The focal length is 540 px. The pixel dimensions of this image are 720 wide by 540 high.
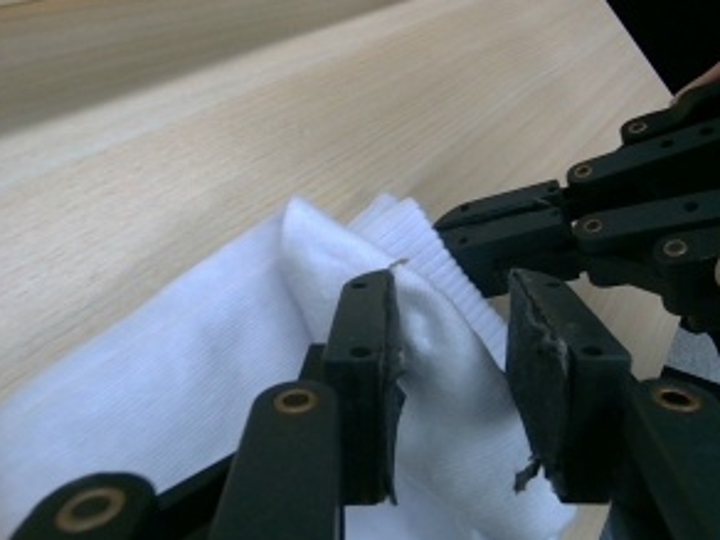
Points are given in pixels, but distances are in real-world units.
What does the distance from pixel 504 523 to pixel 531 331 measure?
0.155 feet

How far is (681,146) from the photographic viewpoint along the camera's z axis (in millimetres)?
134

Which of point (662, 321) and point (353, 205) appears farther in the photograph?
point (662, 321)

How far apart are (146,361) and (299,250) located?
3.4 centimetres

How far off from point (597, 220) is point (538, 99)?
6.01 inches

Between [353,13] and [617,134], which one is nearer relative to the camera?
[353,13]

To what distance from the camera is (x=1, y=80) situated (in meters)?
0.137

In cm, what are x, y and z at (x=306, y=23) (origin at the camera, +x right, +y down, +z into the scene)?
(-1.9, -9.0, 19.8)

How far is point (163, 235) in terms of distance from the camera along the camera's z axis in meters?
0.143

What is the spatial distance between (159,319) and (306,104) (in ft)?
0.344

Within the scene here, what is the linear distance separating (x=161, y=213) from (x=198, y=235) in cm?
1.1

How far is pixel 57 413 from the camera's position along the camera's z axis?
94 mm

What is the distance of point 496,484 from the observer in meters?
0.102

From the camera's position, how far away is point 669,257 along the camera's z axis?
117 mm

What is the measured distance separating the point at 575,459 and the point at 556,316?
2.2cm

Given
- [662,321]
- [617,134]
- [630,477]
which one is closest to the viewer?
[630,477]

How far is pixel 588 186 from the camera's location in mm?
145

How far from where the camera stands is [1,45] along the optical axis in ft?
0.459

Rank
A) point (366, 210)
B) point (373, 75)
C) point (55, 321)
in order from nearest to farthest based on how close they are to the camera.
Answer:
point (55, 321) < point (366, 210) < point (373, 75)

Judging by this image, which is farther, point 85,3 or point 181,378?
point 85,3

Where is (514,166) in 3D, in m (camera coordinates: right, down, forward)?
(0.069, -0.046, 0.233)

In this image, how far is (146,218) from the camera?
0.467 feet

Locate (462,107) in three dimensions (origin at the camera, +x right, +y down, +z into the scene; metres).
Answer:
(0.045, -0.070, 0.229)
